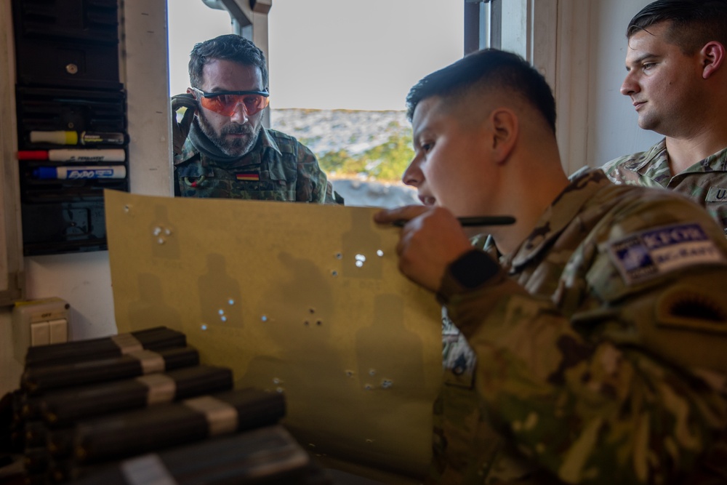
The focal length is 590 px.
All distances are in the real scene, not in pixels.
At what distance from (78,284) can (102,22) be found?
0.52m

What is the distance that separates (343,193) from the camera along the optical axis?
3010mm

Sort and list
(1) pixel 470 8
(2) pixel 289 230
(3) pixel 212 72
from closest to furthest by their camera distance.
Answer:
(2) pixel 289 230
(3) pixel 212 72
(1) pixel 470 8

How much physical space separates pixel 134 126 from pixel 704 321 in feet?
3.54

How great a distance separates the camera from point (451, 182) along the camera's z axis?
0.99 metres

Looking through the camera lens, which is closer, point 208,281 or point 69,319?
point 208,281

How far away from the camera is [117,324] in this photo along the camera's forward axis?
3.38 ft

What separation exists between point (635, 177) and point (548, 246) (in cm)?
122

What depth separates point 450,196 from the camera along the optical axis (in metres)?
1.00

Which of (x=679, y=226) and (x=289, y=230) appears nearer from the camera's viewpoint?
(x=679, y=226)

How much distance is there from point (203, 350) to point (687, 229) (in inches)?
28.4

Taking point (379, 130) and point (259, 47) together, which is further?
point (379, 130)

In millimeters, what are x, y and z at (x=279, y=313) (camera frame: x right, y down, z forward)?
(-131, 110, 924)

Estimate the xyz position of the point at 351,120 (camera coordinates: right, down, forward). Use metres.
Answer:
(-0.06, -0.64, 3.10)

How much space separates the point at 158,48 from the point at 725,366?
1.16 metres

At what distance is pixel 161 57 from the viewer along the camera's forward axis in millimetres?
1256

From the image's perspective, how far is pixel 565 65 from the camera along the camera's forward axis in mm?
2215

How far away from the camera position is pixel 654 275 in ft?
2.27

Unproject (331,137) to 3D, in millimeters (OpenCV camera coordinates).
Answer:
(-163, -528, 2996)

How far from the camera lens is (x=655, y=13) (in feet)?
6.24

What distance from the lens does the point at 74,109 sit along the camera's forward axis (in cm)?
116

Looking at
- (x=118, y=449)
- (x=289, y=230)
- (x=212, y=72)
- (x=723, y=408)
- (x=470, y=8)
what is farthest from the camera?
(x=470, y=8)

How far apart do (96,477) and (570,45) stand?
7.16 ft
